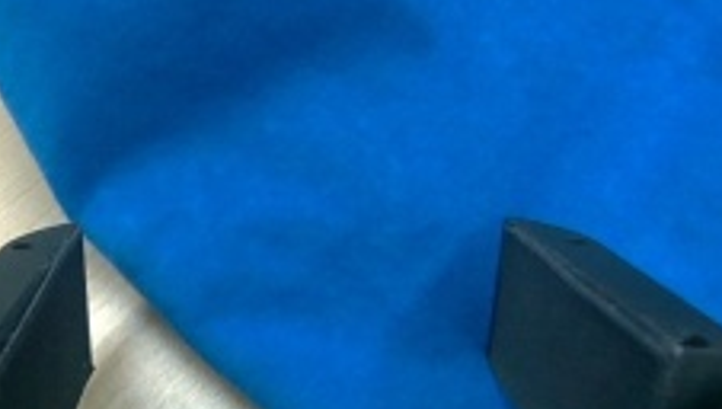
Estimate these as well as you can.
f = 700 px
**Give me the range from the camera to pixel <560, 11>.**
Approx. 0.140 m.

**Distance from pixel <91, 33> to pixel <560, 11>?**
Approx. 0.087 m.

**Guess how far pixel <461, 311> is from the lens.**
Approx. 0.102 m.

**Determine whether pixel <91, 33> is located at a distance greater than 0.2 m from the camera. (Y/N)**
N.

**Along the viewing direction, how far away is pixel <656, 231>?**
Approx. 0.113 m.

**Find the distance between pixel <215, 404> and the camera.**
Approx. 0.106 m.

